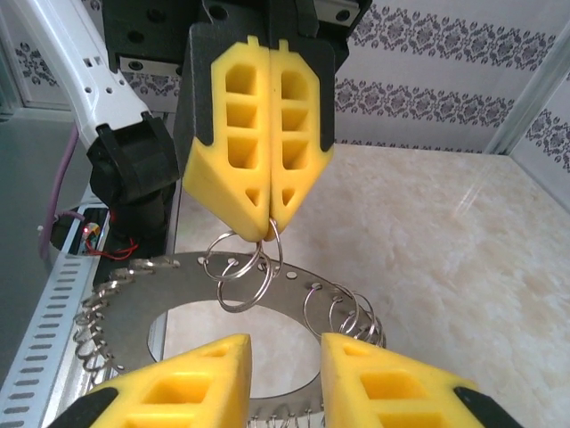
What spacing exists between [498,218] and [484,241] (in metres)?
0.08

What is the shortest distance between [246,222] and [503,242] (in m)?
0.57

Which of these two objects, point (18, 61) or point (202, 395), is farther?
point (18, 61)

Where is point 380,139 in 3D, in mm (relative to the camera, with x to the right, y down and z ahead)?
(216, -177, 790)

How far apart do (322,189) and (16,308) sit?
0.43 m

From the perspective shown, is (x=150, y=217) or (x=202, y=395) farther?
(x=150, y=217)

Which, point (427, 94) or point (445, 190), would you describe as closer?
point (445, 190)

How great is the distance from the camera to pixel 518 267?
520 mm

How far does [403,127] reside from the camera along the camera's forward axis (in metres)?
0.78

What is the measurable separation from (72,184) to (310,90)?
19.03 inches

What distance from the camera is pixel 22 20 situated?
330mm

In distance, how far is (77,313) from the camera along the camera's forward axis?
0.36m

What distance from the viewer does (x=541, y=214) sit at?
635 mm

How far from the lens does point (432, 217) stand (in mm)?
574

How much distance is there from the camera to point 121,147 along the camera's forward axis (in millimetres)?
340

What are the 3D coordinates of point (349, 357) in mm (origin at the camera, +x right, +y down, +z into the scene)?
(14, 30, 75)

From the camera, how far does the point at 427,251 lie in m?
0.51

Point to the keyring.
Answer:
[221,277]
